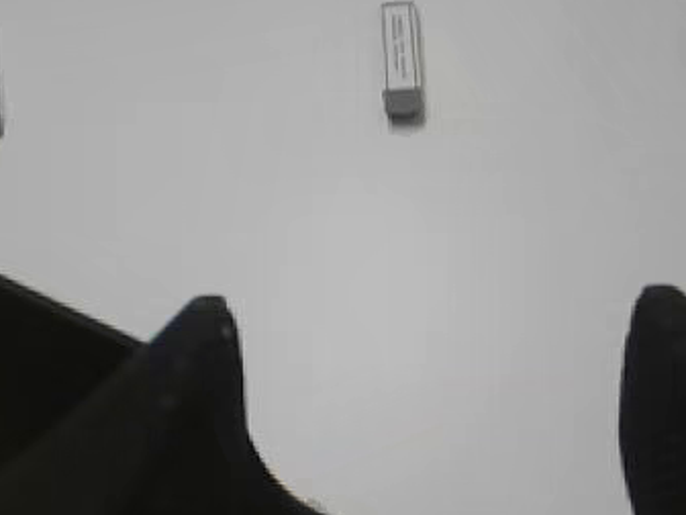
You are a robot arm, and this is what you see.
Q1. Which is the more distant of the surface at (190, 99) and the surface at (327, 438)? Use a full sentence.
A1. Looking at the surface at (190, 99) and the surface at (327, 438), the one further back is the surface at (190, 99).

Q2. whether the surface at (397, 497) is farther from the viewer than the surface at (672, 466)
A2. Yes.

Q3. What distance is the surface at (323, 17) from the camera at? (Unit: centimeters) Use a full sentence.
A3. In this image, the depth of the surface at (323, 17) is roughly 41.1 cm.

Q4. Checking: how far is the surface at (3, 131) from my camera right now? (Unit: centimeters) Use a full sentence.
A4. The camera sees the surface at (3, 131) at a depth of 40.2 cm.

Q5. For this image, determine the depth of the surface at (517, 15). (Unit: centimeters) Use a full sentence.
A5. From the lens, the surface at (517, 15) is about 40.1 cm away.

